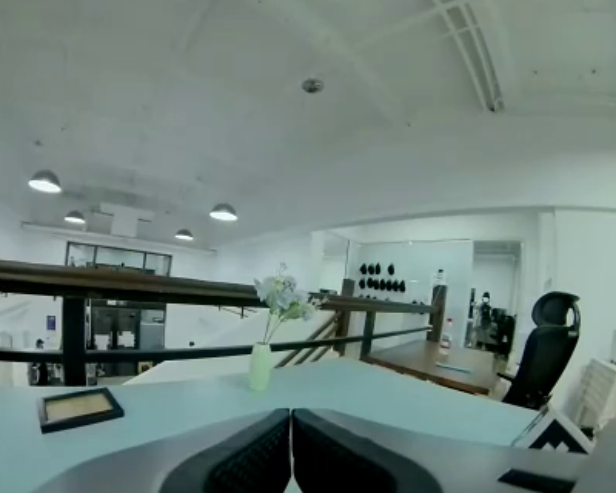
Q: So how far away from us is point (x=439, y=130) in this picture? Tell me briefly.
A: Seen from the camera, point (x=439, y=130) lies at a depth of 3.078 meters.
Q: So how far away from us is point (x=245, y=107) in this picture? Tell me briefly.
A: Seen from the camera, point (x=245, y=107) lies at a depth of 2.961 meters.
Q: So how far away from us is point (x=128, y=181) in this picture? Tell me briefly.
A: Seen from the camera, point (x=128, y=181) lies at a depth of 4.135 meters.
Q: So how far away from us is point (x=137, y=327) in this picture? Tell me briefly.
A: Seen from the camera, point (x=137, y=327) lies at a depth of 5.291 meters.
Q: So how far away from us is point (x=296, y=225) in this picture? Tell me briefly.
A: Seen from the camera, point (x=296, y=225) lies at a depth of 4.436 meters.
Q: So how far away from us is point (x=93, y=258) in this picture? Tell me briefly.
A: Seen from the camera, point (x=93, y=258) lies at a depth of 4.313 meters.
